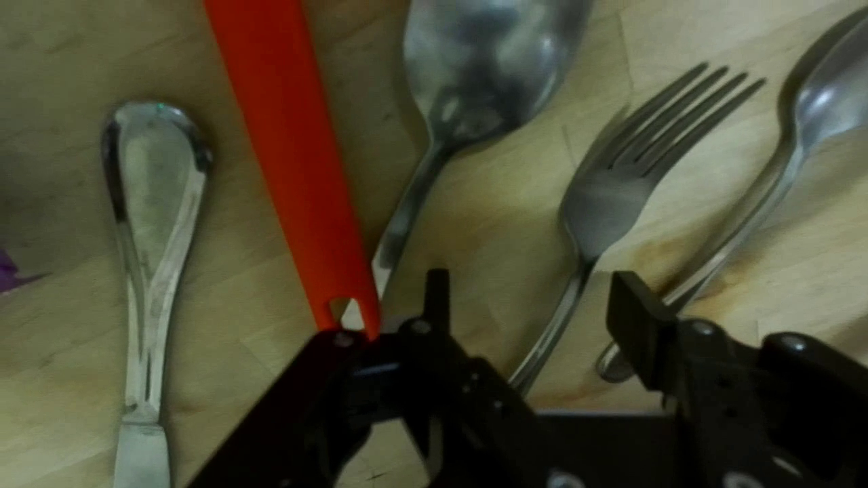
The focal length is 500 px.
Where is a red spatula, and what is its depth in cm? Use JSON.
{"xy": [260, 28], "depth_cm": 10.5}
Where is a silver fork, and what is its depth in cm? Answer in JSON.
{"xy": [643, 143], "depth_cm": 14.6}
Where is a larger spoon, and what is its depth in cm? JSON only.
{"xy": [824, 93], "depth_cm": 13.8}
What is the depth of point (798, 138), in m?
0.148
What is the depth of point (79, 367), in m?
0.166
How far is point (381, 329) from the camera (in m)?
0.174
